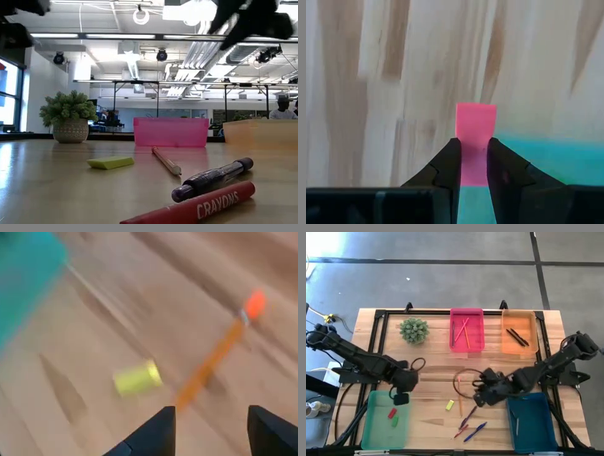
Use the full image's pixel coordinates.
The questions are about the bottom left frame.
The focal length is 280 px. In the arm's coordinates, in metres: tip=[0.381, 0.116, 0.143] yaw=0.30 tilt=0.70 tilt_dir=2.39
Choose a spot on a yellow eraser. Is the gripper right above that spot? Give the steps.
Yellow eraser: at (138, 376)
Where the gripper would land: (266, 427)
Offset right in the image ≈ -0.125 m
Offset up in the image ≈ 0.055 m
Image right, in the arm's axes = (cos(yaw), sin(yaw)) = (cos(0.30), sin(0.30)) = (0.955, 0.296)
Image up, in the arm's axes = (-sin(yaw), cos(yaw)) = (-0.296, 0.955)
Move = offset right × image right + offset up × image up = -0.125 × (0.955, 0.296) + 0.055 × (-0.296, 0.955) = (-0.136, 0.016) m
Target = tip + move = (0.381, 0.116) + (-0.136, 0.016) = (0.245, 0.132) m
Length of the move = √((-0.136)² + 0.016²) = 0.137 m
Lined up (within 0.02 m)? 0.137 ≥ 0.02, so no
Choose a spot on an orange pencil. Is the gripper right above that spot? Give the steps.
Orange pencil: at (208, 362)
Where the gripper would land: (266, 427)
Offset right in the image ≈ -0.050 m
Offset up in the image ≈ 0.062 m
Image right, in the arm's axes = (cos(yaw), sin(yaw)) = (cos(0.30), sin(0.30)) = (0.955, 0.296)
Image up, in the arm's axes = (-sin(yaw), cos(yaw)) = (-0.296, 0.955)
Move = offset right × image right + offset up × image up = -0.050 × (0.955, 0.296) + 0.062 × (-0.296, 0.955) = (-0.066, 0.044) m
Target = tip + move = (0.381, 0.116) + (-0.066, 0.044) = (0.315, 0.160) m
Length of the move = √((-0.066)² + 0.044²) = 0.079 m
Lined up (within 0.02 m)? 0.079 ≥ 0.02, so no
